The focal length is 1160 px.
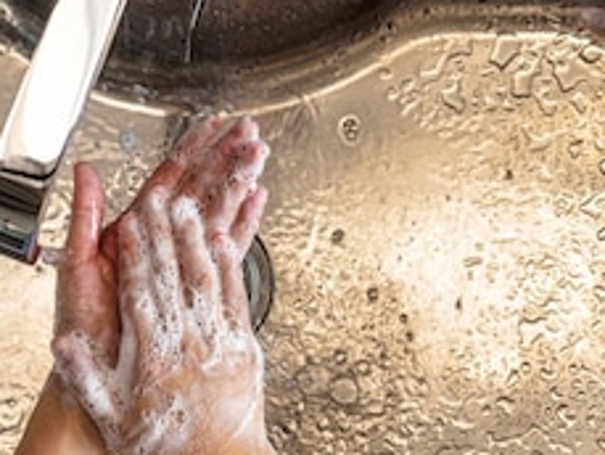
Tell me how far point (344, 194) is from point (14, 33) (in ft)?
0.90

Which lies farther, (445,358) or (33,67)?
(445,358)

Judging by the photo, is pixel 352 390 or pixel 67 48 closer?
pixel 67 48

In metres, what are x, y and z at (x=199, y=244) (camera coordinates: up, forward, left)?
(-0.01, 0.76, 0.07)

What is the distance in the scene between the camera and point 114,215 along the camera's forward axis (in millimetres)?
861

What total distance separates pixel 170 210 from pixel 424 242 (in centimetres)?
20

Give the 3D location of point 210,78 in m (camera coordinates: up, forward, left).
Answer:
(0.11, 0.86, 0.07)

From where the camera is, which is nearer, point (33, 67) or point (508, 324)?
point (33, 67)

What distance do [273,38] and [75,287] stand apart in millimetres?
241

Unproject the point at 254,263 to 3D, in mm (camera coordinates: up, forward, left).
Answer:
(-26, 853, 36)

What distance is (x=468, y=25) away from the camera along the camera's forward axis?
0.87m

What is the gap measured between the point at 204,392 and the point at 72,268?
0.12 meters

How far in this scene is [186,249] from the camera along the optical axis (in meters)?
0.76

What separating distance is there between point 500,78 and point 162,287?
0.31m

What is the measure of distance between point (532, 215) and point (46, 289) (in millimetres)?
362

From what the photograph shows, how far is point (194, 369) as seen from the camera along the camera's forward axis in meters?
0.75

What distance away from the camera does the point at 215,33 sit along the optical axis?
84 centimetres

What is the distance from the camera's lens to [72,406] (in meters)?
0.75

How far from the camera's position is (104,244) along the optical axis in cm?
76

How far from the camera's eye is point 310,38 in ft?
2.81

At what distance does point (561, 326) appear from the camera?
86 centimetres
